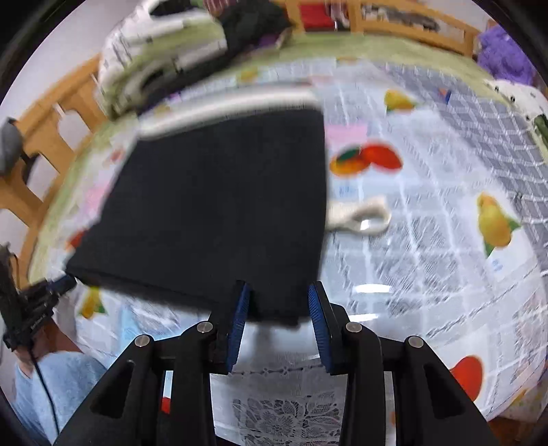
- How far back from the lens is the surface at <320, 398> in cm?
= 11.1
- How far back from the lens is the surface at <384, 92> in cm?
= 27.3
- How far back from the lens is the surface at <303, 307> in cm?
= 12.7
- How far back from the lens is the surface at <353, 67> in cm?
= 34.5
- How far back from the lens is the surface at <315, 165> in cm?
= 16.4
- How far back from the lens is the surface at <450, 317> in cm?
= 11.0
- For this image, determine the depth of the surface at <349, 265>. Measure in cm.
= 15.6
